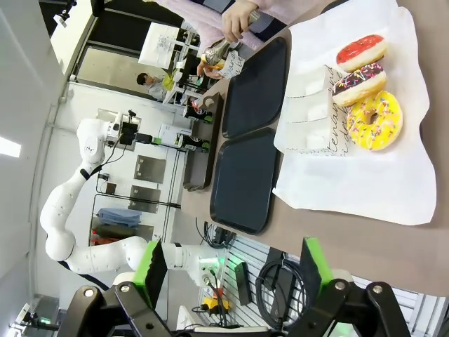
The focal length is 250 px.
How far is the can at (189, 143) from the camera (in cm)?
97.0
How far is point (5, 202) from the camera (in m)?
2.299
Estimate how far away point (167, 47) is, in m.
2.651
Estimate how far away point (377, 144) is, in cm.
30.1
